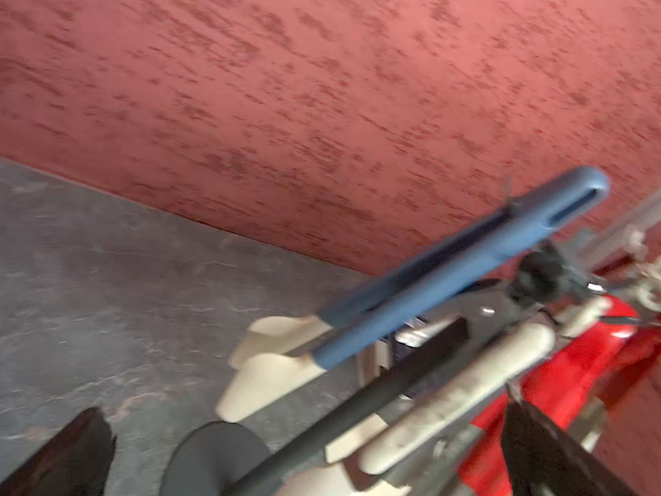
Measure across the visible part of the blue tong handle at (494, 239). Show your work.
Actual size ≈ 17.3 cm
Edges: (321, 344), (604, 174)
Apparent size = √((604 − 321)² + (344 − 174)²) = 330 px
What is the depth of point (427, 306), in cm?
21.4
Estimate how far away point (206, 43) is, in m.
0.481
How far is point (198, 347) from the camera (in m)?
0.513
